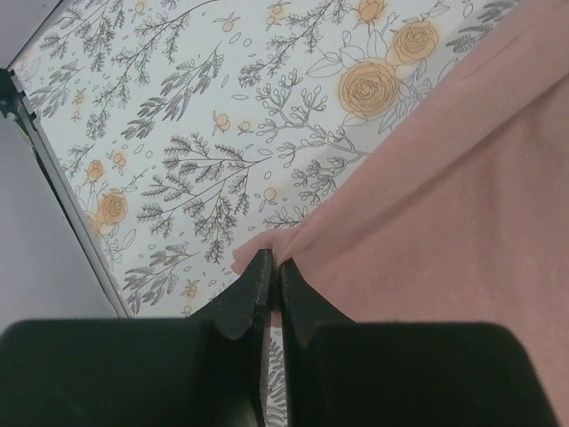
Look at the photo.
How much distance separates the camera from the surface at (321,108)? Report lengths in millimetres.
240 millimetres
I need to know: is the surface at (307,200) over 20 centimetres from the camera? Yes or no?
yes
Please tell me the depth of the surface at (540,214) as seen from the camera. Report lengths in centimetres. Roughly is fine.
19 centimetres
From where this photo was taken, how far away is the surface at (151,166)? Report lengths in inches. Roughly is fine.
11 inches
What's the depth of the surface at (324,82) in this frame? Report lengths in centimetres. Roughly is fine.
24 centimetres
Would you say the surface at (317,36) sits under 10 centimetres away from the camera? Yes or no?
no
